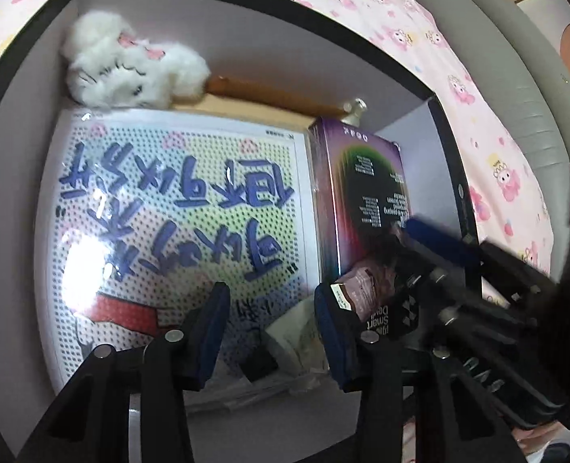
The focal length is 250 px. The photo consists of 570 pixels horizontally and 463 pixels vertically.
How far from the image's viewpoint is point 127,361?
0.063 metres

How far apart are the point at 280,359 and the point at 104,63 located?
0.674 ft

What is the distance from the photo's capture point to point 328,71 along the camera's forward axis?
0.165m

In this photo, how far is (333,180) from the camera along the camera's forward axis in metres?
0.186

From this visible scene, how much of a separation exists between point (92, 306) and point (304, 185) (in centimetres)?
15.6

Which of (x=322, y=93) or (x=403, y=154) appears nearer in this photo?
(x=322, y=93)

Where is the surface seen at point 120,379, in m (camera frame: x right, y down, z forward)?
(-0.054, 0.051, 0.059)

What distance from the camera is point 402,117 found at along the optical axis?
22.2cm

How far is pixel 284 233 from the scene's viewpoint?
162 mm

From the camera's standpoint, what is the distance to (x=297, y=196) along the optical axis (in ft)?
0.563

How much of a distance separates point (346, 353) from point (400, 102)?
0.744ft

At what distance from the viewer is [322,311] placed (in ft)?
0.349

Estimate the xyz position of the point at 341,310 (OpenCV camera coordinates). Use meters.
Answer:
(0.024, 0.033, 0.099)

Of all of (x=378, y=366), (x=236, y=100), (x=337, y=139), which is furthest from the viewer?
(x=337, y=139)

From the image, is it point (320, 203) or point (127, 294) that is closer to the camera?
point (127, 294)

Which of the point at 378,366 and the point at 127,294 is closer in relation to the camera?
the point at 378,366

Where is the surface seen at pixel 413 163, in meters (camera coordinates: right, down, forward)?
(0.135, -0.070, 0.227)

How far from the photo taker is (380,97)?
7.70 inches

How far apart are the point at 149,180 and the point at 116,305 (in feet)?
0.234

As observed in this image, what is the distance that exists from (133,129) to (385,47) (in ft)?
1.666

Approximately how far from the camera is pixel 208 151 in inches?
5.70

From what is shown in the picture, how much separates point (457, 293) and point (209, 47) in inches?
8.11

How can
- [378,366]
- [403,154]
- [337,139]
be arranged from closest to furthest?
[378,366], [337,139], [403,154]
